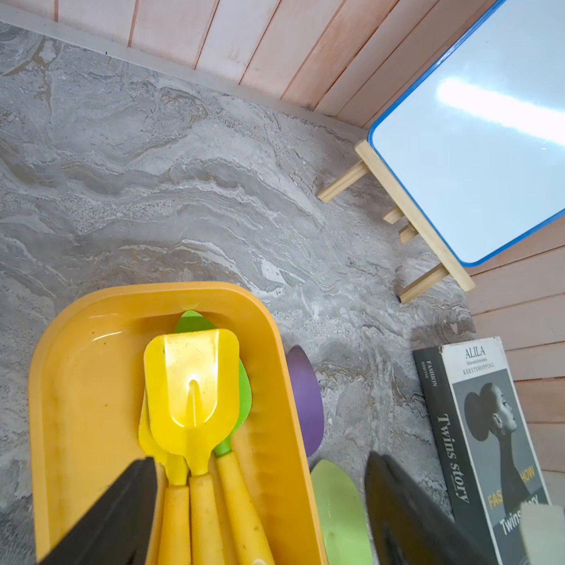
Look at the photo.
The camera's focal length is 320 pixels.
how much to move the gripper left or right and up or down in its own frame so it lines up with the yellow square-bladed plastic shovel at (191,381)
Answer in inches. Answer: You'd move 2.0 in left and 3.1 in down.
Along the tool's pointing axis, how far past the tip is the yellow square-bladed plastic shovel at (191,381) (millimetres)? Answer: 121 mm.
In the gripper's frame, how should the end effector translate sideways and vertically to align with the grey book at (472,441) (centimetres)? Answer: You'd move 26.4 cm right and 24.7 cm down.
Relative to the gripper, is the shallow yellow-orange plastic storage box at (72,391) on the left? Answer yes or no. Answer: yes
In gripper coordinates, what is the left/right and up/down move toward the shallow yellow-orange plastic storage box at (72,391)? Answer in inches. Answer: Move 5.2 in left and 2.9 in down.
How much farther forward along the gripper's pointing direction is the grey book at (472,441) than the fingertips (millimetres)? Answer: Approximately 208 mm.
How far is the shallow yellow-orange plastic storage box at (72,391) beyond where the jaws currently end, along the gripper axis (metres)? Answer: Approx. 0.106 m.
